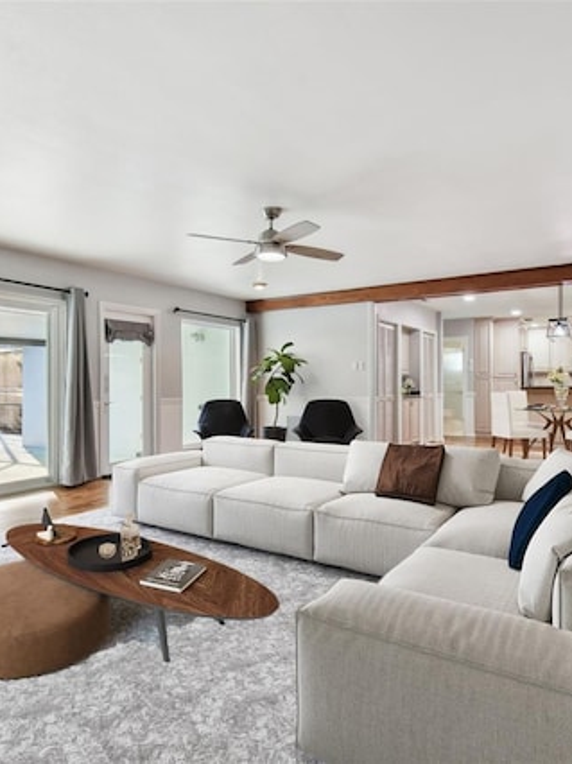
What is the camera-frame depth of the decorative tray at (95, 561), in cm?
233.9
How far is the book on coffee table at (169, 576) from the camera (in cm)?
209.2
